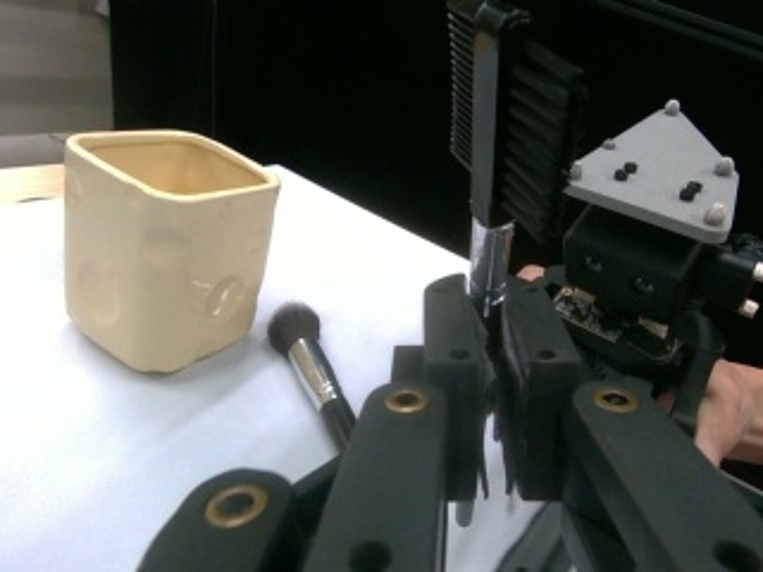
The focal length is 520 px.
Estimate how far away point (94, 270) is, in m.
0.252
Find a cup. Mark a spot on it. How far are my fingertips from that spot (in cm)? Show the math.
Where the fingertips would meet: pixel (476, 321), depth ≈ 11.4 cm
Cup: pixel (170, 201), depth ≈ 22.5 cm
Ahead = object depth - fingertip depth = 22.5 - 11.4 = 11.1 cm
Right of the fingertips ≈ -12.4 cm
Down from the fingertips ≈ -4.5 cm
Distance = sqrt(ahead^2 + right^2 + down^2) = sqrt(11.1^2 + (-12.4)^2 + (-4.5)^2) = 17.2 cm
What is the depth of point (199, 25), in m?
1.056
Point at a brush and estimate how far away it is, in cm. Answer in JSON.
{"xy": [292, 327], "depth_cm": 31.9}
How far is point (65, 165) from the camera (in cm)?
23.9
